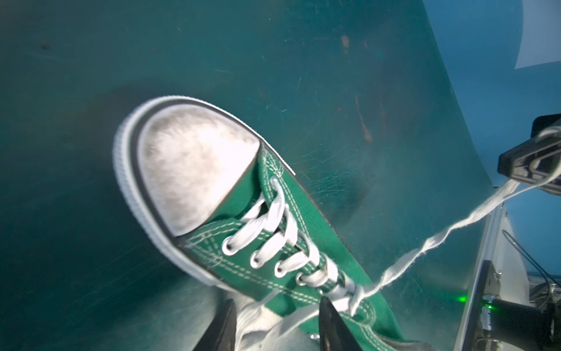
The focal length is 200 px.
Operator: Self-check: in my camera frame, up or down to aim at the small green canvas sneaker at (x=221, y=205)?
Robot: Up
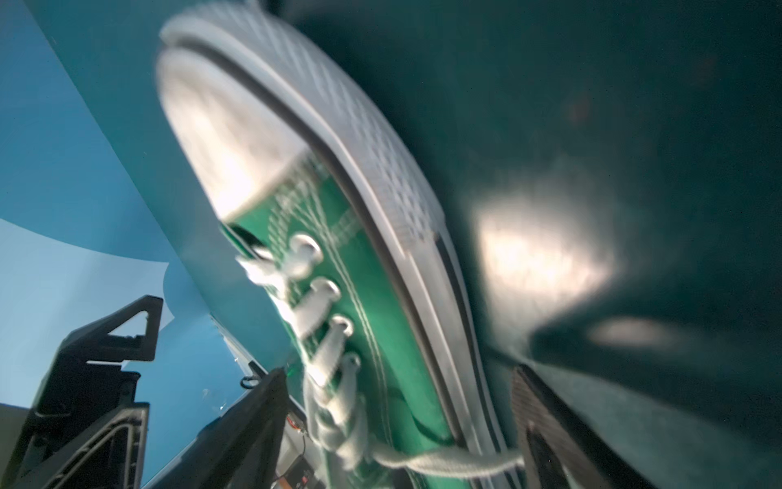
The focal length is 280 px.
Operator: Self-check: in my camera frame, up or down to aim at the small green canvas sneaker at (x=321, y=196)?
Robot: Up
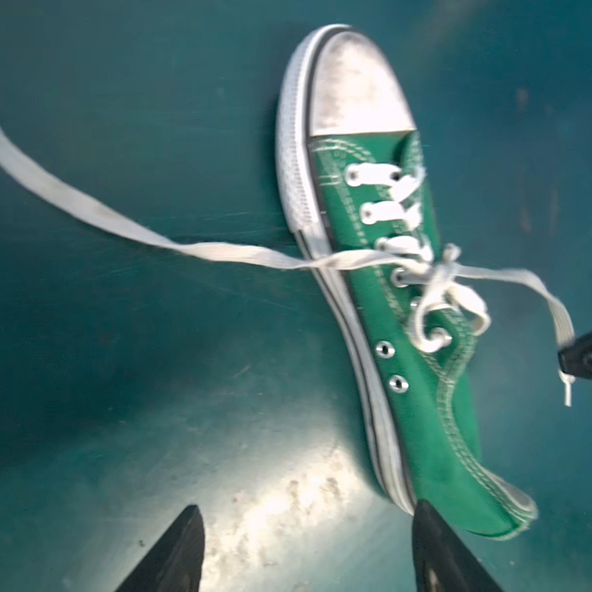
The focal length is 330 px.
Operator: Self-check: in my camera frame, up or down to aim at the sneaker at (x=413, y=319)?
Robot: Up
